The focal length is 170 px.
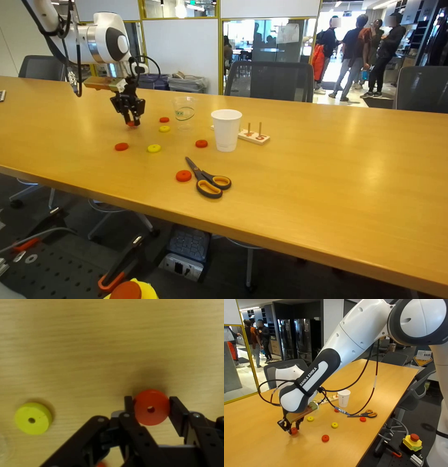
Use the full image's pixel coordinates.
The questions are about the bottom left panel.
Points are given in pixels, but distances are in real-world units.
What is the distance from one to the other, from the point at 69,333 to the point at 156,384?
9.9cm

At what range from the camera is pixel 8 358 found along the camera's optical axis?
0.17 m

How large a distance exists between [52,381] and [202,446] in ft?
0.48

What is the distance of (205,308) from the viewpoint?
0.483ft

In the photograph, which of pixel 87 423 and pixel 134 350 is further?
pixel 134 350

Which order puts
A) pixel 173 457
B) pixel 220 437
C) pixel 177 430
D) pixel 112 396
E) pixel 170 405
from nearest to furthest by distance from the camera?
pixel 173 457
pixel 220 437
pixel 177 430
pixel 170 405
pixel 112 396

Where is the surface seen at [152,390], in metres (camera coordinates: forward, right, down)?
(0.163, 0.039, 0.007)

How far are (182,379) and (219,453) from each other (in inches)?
4.06

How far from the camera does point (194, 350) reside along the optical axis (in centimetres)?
16.1

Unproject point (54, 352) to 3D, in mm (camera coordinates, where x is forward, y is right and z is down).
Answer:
(168, -55, -30)

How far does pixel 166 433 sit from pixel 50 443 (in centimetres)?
13.9

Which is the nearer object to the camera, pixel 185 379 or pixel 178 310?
pixel 178 310

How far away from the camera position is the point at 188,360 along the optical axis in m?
0.17

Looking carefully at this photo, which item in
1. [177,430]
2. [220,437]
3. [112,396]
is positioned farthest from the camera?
[112,396]

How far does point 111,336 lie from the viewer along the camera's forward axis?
0.524ft

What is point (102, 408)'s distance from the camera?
7.44 inches

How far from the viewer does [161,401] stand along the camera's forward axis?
161 millimetres

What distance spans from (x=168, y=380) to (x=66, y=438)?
5.34 inches

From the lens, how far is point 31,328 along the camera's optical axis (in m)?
0.16

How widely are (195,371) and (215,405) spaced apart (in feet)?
0.16

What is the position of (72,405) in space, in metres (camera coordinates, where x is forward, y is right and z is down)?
(0.189, -0.043, 0.024)

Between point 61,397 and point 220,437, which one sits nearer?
point 220,437

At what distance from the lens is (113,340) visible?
0.16 meters
